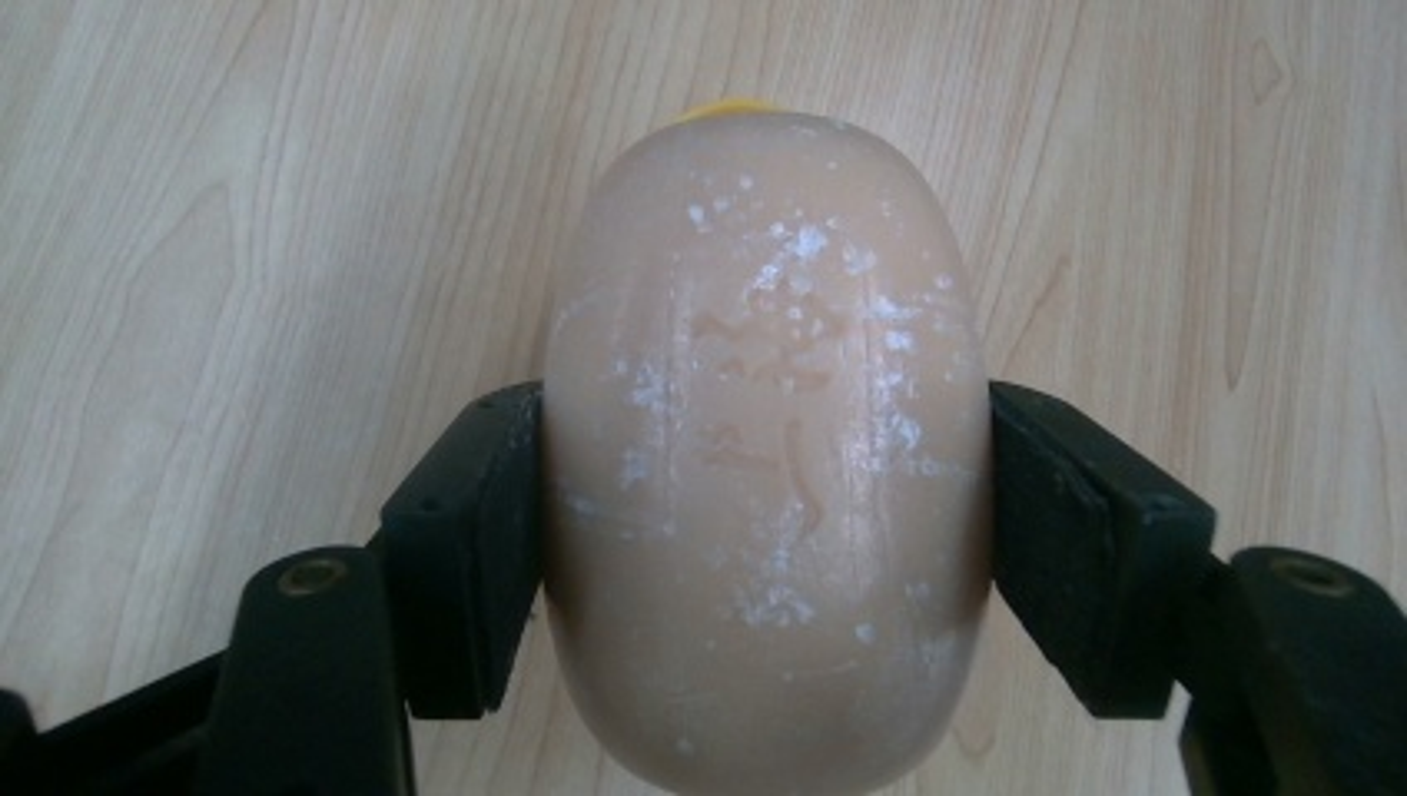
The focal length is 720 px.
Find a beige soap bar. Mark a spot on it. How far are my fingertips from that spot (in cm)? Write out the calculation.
Where the fingertips would meet: pixel (758, 453), depth ≈ 11.2 cm
Beige soap bar: pixel (768, 429), depth ≈ 7.2 cm
Forward = object depth − fingertip depth = 7.2 − 11.2 = -4.0 cm
Right of the fingertips ≈ -0.2 cm
Down from the fingertips ≈ -0.5 cm
Distance = √(forward² + right² + down²) = √((-4.0)² + (-0.2)² + (-0.5)²) = 4.0 cm
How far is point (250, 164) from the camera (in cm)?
18.1
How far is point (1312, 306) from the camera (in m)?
0.215
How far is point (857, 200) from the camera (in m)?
0.079
